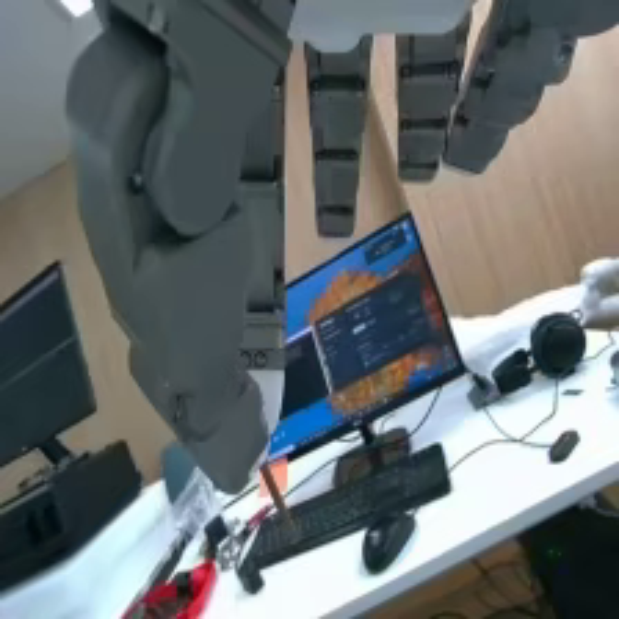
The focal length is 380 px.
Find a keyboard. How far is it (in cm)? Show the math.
Position in the image: (421, 479)
Edges: (249, 552), (447, 467)
Size in pixels = √((447 - 249)² + (552 - 467)²) = 215 px
True size ≈ 43.9 cm
Depth = focal length · true size / size in pixels = 380 · 43.9 / 215 = 77.6 cm
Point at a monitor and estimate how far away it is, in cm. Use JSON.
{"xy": [368, 332], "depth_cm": 93.7}
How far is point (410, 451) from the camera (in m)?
0.881
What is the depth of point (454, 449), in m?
0.799
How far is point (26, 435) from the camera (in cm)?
105.0
